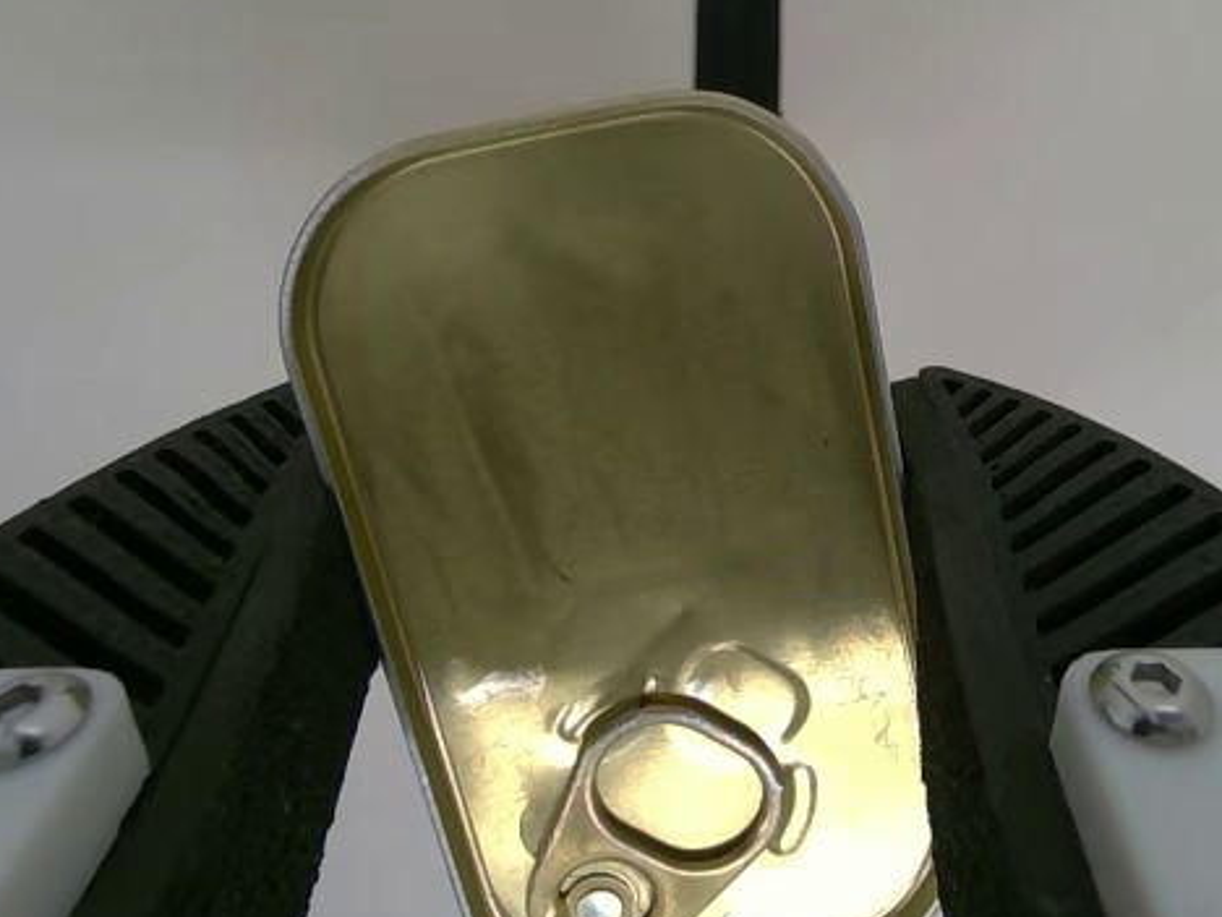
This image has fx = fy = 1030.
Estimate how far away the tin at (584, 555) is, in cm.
9.7
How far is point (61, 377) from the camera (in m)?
0.204
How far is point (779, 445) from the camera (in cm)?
9.8
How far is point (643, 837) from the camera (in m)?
0.099
